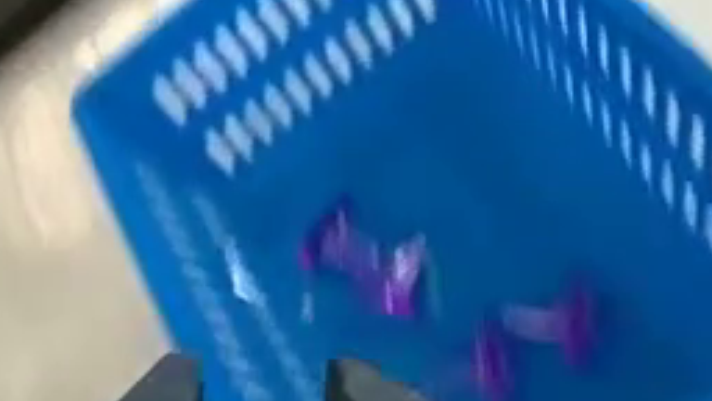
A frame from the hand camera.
i need the depth for the point at <488, 285>
(Unit: mm) Leave out the unit.
Answer: 232
i need the depth for the point at <426, 40>
(Unit: mm) Leave out the unit.
Answer: 265
i need the depth for the point at <209, 54>
(Unit: mm) Leave out the unit.
Answer: 242
i need the depth for the point at <31, 93>
(Unit: mm) Leave out the unit.
Answer: 332
i need the depth for the point at <571, 302>
(Unit: mm) Leave out the unit.
Answer: 221
i need the depth for the point at <677, 307>
(Unit: mm) Leave out the unit.
Answer: 211
How distant is the point at <677, 307> from the point at <488, 285>? (Unit: mm) Leave out the unit.
Answer: 43
